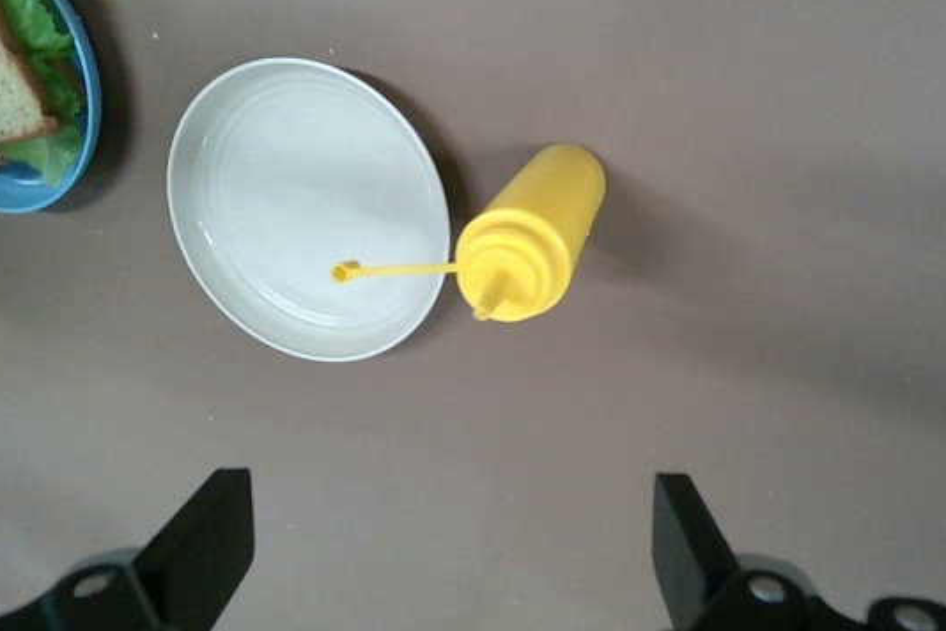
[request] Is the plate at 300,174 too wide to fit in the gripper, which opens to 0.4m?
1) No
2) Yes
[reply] 1
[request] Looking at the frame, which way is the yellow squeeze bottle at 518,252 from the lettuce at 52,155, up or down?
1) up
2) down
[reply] 2
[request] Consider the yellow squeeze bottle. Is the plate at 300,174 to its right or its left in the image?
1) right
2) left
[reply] 2
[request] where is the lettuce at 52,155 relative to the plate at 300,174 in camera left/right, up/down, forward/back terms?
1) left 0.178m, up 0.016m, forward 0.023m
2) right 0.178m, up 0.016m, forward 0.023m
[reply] 1
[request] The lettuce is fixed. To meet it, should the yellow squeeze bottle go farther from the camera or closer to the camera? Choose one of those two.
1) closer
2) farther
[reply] 2
